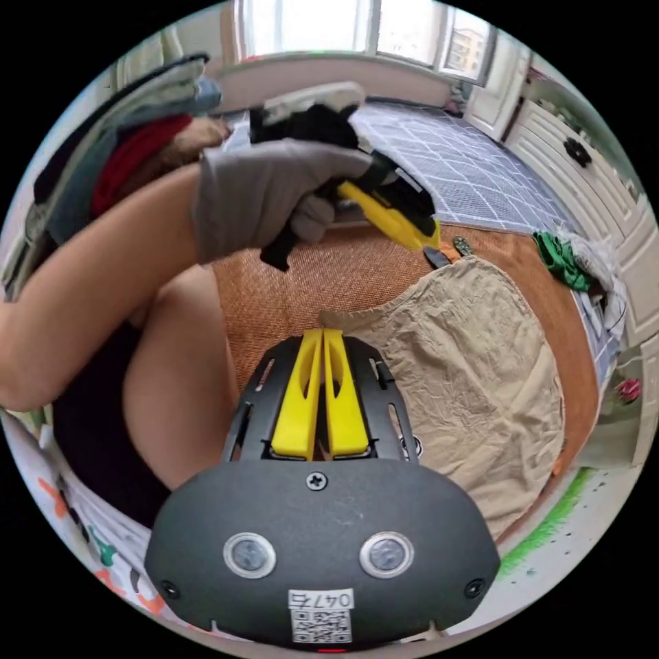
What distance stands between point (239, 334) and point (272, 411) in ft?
0.787

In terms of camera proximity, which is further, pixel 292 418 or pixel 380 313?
pixel 380 313

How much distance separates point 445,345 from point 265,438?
0.294 m

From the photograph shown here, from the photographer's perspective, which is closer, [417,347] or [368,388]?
[368,388]

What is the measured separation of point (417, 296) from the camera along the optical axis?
0.989ft

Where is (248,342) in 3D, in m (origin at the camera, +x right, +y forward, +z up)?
(-0.127, 0.272, -0.010)

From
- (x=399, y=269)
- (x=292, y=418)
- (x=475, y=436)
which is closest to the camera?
(x=292, y=418)

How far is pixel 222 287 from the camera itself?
0.298 meters

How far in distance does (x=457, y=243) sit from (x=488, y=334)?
0.212 meters

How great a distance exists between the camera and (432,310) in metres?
0.293

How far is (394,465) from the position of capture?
47 millimetres

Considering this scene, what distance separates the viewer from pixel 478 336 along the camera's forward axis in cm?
27.7

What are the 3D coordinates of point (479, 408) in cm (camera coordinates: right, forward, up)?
(22.6, 23.6, -11.3)

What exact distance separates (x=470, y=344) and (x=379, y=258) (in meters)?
0.216

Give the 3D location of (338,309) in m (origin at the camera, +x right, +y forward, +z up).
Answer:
(0.007, 0.292, 0.040)

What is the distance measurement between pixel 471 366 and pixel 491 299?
0.522ft

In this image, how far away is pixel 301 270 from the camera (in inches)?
12.21

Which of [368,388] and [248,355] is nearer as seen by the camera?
[368,388]

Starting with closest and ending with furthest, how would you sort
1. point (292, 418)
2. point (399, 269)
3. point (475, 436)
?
point (292, 418) → point (475, 436) → point (399, 269)

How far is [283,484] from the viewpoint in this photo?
0.043 metres

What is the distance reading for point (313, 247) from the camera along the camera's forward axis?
0.324 m

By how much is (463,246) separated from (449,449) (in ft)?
1.320

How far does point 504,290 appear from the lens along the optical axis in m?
0.315
